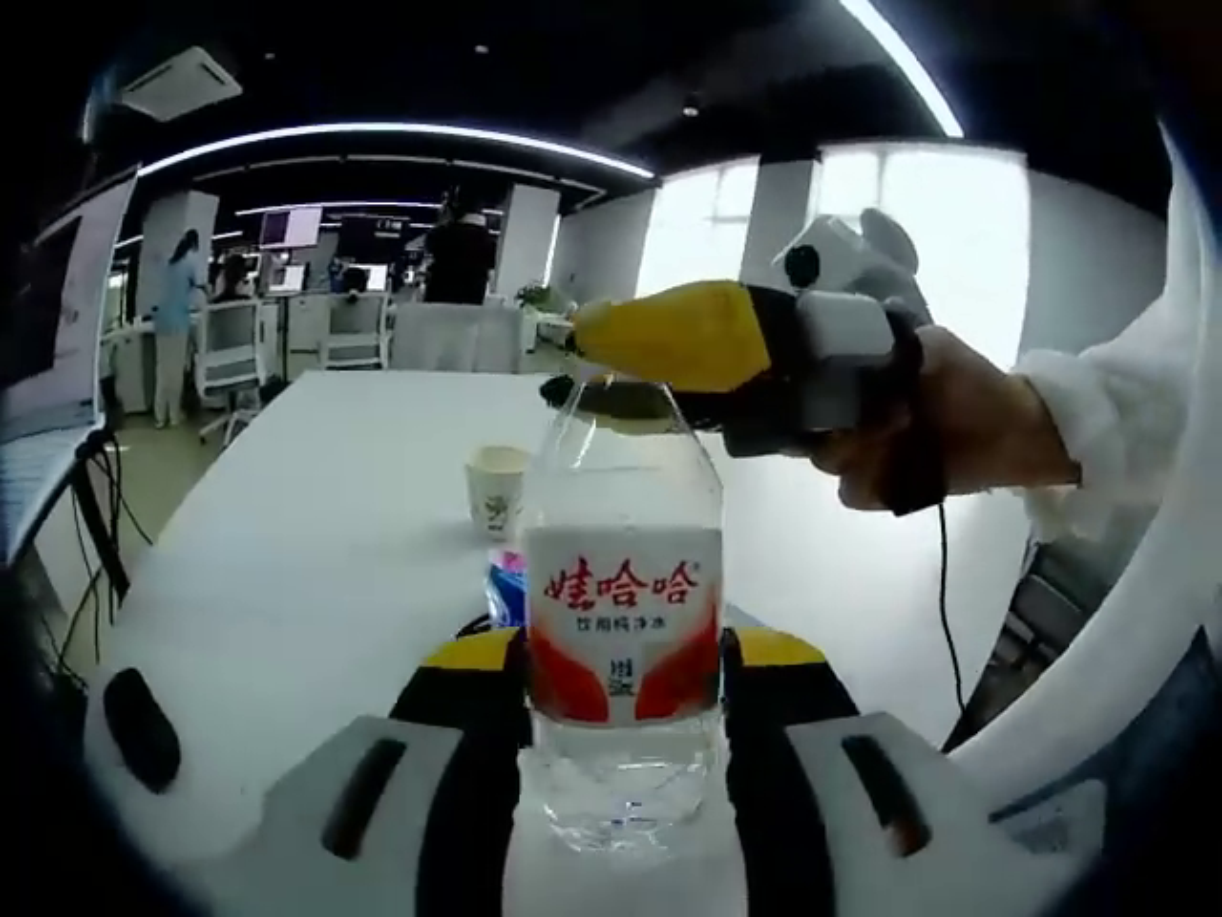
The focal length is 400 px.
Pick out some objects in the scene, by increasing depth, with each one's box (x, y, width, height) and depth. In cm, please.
- blue plastic packet: [485, 550, 40, 77]; 26.2 cm
- white paper cup: [466, 445, 65, 96]; 35.9 cm
- white office chair: [391, 302, 130, 71]; 111.7 cm
- white office chair: [321, 292, 69, 79]; 208.8 cm
- computer monitor: [336, 216, 75, 48]; 241.8 cm
- computer monitor: [353, 264, 37, 28]; 262.7 cm
- green potted plant: [516, 283, 36, 28]; 358.5 cm

